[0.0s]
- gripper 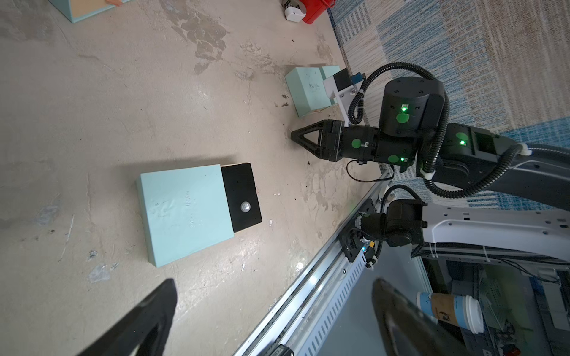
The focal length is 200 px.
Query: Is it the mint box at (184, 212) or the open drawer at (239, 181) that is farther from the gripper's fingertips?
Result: The open drawer
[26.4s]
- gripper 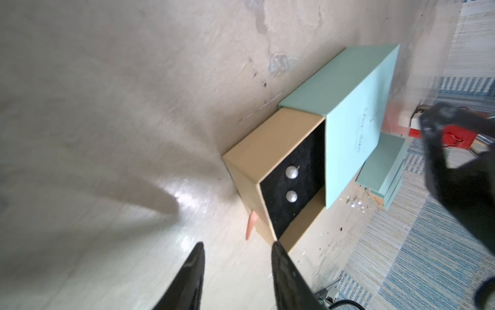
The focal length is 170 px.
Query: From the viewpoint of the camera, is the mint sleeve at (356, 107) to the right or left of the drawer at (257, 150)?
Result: Right
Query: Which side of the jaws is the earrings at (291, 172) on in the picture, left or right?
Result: Right
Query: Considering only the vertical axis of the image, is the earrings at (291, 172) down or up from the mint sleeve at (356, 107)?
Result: Down
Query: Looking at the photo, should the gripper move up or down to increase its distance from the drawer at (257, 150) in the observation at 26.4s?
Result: Down
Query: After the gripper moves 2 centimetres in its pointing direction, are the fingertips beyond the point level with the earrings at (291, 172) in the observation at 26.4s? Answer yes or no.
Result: No
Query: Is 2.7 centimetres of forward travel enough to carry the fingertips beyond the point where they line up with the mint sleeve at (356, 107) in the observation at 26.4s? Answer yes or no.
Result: No
